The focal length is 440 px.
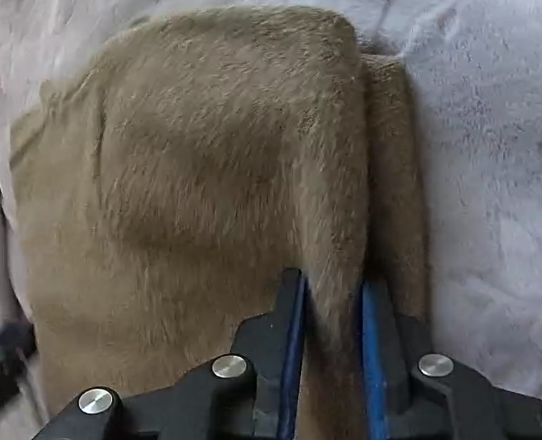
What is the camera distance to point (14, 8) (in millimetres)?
234

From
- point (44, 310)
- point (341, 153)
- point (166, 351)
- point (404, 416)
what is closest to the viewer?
point (404, 416)

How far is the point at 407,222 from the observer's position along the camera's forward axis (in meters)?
0.103

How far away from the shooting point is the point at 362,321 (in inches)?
3.79

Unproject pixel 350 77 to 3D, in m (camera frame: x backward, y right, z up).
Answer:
(-0.100, 0.019, 0.034)

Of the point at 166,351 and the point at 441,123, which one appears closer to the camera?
the point at 441,123

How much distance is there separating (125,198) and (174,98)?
4.0cm

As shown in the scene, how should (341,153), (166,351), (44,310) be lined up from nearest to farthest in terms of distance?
(341,153) < (166,351) < (44,310)

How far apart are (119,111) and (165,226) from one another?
45mm

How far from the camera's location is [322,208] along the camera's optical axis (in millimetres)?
102

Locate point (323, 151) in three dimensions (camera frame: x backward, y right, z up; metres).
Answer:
(-0.101, 0.012, 0.016)

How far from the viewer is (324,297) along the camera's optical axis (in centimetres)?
10.2

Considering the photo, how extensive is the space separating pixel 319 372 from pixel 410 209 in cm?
4.6

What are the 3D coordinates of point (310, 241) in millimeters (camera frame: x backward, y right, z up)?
(-105, 9, -5)

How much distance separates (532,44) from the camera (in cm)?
8.6

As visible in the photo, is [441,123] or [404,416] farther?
[441,123]

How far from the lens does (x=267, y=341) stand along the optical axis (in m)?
0.087

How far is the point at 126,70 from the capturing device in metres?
0.142

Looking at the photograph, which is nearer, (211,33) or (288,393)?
(288,393)

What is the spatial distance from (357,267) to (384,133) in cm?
3.3

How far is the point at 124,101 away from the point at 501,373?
142 mm

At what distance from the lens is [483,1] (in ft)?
0.299

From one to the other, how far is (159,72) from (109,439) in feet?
0.349
